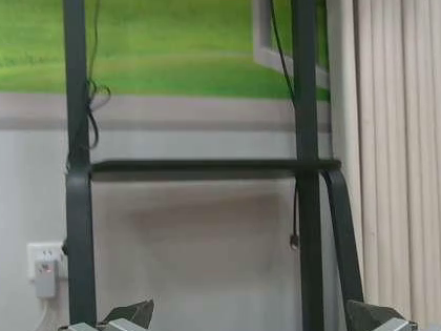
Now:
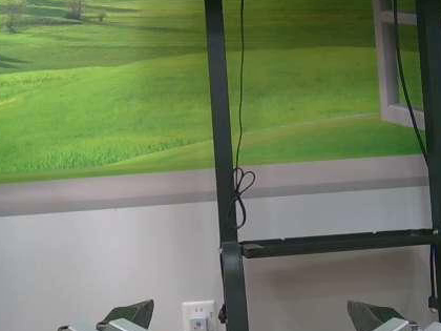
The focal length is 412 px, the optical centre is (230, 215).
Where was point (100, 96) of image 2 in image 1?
out of view
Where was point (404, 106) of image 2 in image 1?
[276, 50]
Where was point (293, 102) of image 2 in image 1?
[162, 31]
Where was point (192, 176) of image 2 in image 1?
[43, 99]
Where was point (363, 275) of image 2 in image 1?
[230, 219]
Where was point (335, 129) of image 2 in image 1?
[206, 65]
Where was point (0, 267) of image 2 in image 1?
out of view
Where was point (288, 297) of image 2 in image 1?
[150, 240]
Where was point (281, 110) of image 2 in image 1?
[149, 38]
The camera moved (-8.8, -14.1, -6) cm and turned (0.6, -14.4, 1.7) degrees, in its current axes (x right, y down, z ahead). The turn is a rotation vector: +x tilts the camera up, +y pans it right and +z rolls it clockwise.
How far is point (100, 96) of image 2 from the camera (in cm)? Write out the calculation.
Same point in image 1: out of view, so can't triangulate
Estimated depth ≈ 105.3 cm
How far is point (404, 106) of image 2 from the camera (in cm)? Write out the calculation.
Same point in image 1: (276, 50)
Lens distortion: small
With the camera's turn undone = (276, 50) rotated by (-0.6, 14.4, -1.7) degrees = (380, 42)
Shift in y = 42 - 106 = -64 px
Pixels from centre = 42 - 215 = -173 px
Depth = (focal length * move down - pixels from centre * move ahead) / shift = (412 * (-14.1) - (-173) * (-6)) / (-64) = (-5809.2 - 1038) / (-64) = -6847.2 / (-64) = 107.0 cm
